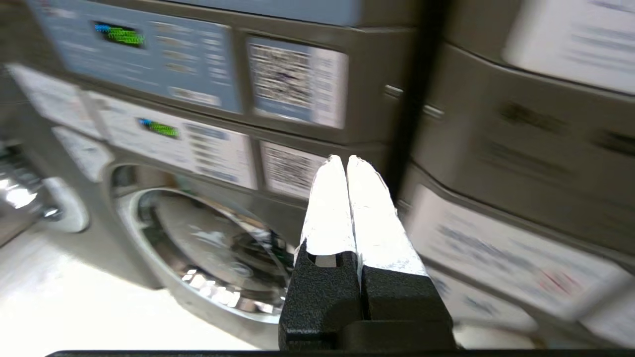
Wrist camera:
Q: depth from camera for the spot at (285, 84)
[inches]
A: 13.2 inches.
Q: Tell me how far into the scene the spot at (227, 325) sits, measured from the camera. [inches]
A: 42.1 inches.
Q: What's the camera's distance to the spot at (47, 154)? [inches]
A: 30.4 inches.
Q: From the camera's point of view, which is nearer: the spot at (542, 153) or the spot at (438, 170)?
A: The spot at (542, 153).
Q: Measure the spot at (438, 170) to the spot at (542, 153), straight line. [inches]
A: 3.6 inches.
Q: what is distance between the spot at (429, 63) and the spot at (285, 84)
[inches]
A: 5.5 inches.
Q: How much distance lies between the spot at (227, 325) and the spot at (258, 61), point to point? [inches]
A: 38.7 inches.
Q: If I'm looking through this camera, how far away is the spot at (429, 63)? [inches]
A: 11.7 inches.
